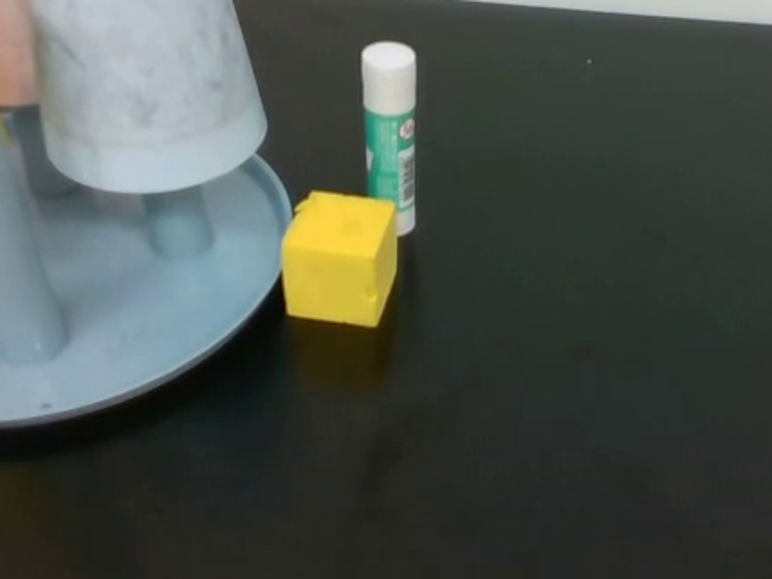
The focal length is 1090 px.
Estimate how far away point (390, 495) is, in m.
0.30
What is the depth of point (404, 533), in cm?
29.6
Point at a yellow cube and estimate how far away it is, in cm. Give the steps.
Location: (341, 237)
Opposite edges: (330, 319), (348, 194)
Apparent size = sqrt((348 - 330)^2 + (319 - 194)^2) = 126 px
Physical size: about 4.2 cm
Depth = focal length * physical size / apparent size = 1090 * 4.2 / 126 = 36.3 cm
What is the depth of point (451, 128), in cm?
44.0
